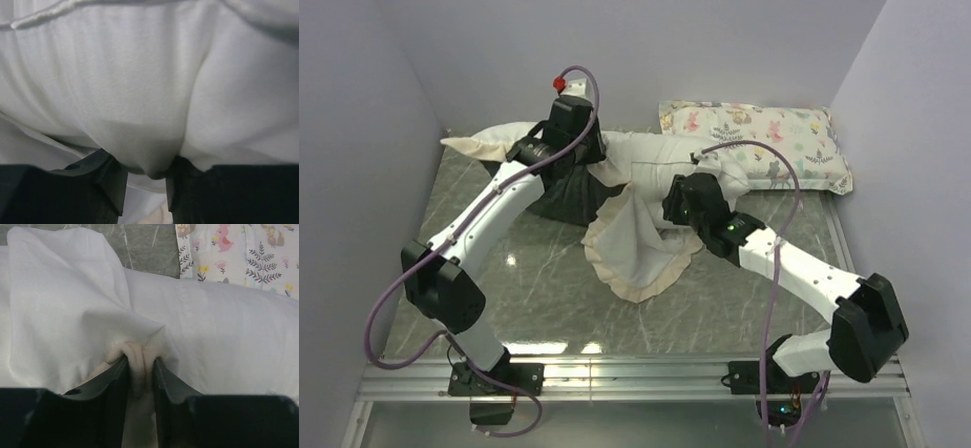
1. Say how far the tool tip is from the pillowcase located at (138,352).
Around 0.020 meters, I'd say.
